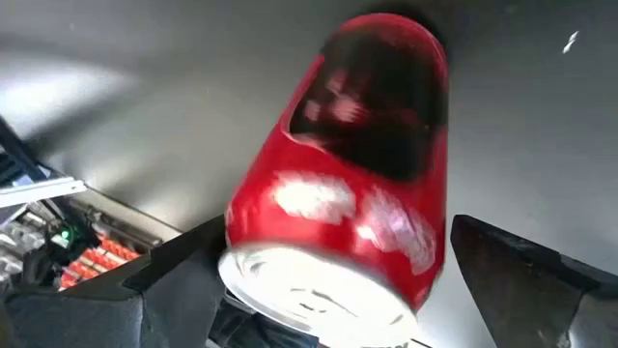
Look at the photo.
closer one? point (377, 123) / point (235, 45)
point (377, 123)
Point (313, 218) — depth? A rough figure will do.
approx. 0.08 m
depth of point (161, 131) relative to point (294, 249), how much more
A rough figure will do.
approx. 0.22 m
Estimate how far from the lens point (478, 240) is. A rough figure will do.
approx. 0.09 m
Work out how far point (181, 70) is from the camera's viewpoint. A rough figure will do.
approx. 0.22 m
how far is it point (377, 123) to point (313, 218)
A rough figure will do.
approx. 0.04 m
